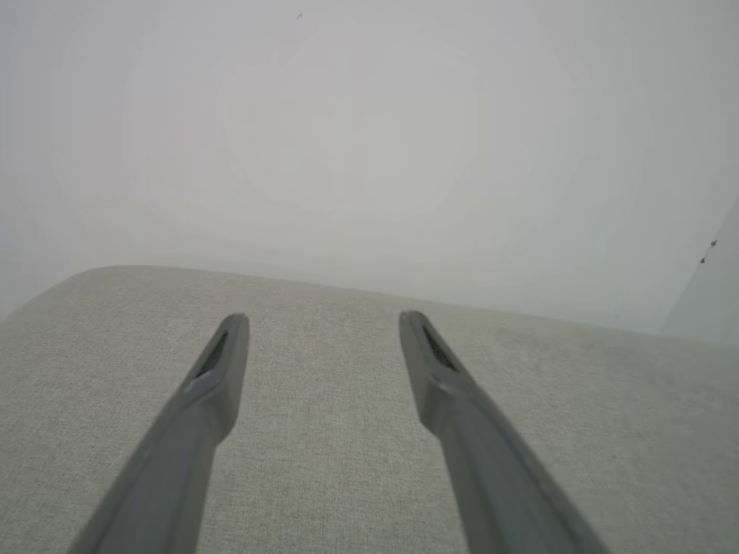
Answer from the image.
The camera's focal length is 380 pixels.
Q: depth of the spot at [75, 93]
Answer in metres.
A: 0.434 m
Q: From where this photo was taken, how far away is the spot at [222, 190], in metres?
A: 0.499 m
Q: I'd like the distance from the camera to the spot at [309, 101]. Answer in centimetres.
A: 45.6 cm
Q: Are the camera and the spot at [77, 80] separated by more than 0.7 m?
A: No
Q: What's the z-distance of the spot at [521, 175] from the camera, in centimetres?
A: 52.1 cm
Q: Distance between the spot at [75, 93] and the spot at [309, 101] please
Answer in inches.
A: 12.0 in
